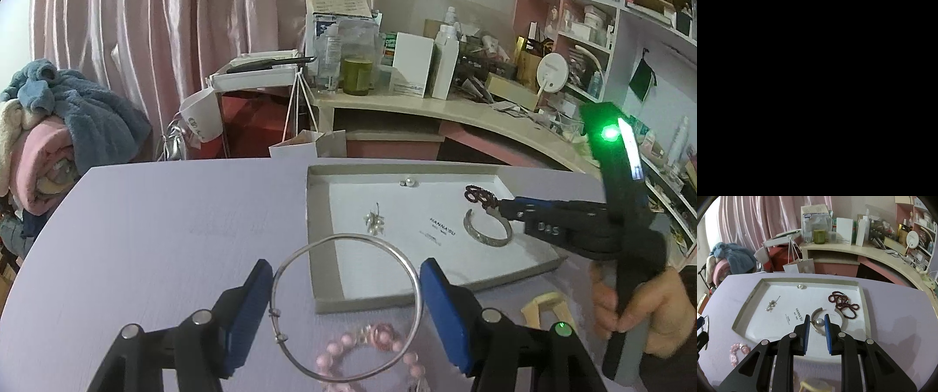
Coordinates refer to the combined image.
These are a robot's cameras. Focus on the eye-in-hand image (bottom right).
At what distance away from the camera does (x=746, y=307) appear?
7.92 inches

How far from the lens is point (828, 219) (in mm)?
464

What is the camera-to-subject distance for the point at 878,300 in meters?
0.21

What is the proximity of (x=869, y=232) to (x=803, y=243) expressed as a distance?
1.849 ft

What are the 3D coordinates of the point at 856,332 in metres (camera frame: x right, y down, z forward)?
(0.079, 0.077, 0.163)

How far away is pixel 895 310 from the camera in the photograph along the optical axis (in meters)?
0.18

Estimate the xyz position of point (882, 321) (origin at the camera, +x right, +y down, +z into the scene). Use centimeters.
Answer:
(15.1, 6.5, 17.1)

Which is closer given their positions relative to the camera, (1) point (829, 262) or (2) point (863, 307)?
(2) point (863, 307)

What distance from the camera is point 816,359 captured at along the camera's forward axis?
13.5 centimetres

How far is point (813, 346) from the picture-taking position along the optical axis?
0.497ft

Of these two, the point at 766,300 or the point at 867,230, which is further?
the point at 867,230

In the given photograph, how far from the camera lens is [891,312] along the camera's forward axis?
0.18m

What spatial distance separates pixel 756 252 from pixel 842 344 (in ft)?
2.23

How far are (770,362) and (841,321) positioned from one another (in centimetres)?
15.8

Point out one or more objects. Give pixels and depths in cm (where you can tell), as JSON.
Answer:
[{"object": "dark red bead strand", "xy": [841, 301]}, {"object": "silver cuff", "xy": [842, 317], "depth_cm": 18.5}, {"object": "cluttered desk", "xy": [862, 250], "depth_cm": 49.1}, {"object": "pearl earring", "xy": [818, 323], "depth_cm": 12.2}, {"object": "tray", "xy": [742, 315], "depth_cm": 18.3}]

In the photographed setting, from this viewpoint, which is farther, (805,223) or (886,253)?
(886,253)

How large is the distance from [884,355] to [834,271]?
0.64 m

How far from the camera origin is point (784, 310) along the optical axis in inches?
8.30
